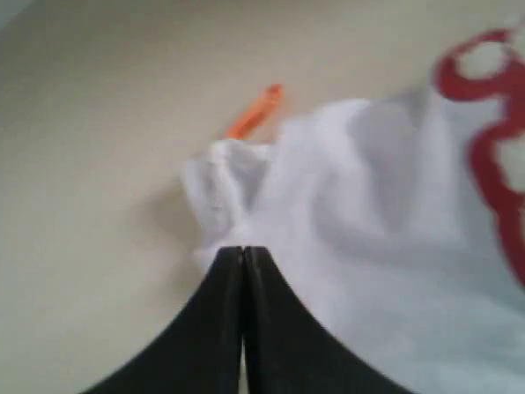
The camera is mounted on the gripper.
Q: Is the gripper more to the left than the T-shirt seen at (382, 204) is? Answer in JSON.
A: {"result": true}
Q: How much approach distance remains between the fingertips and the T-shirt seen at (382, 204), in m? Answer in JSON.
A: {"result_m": 0.123}
